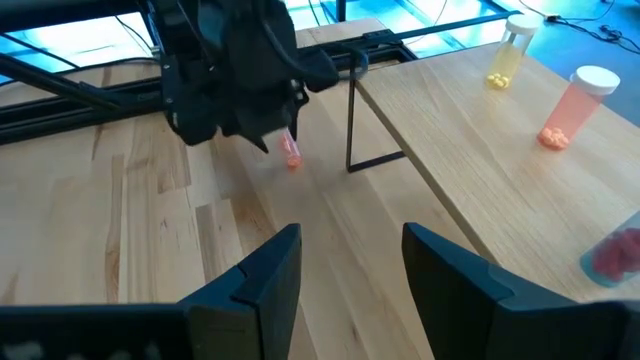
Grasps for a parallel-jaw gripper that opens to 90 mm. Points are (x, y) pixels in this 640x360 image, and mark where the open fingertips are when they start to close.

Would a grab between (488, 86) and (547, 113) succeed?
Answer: No

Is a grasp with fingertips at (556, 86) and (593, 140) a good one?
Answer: Yes

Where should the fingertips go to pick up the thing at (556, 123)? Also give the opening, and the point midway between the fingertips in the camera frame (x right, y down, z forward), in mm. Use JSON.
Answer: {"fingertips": [[540, 97], [608, 125]], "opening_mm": 49, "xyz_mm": [187, -52, 244]}

